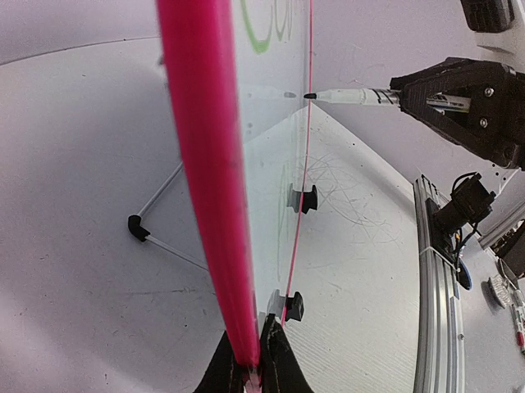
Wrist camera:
The marker at (381, 97) is located 14.3 cm from the end effector's fingertips.
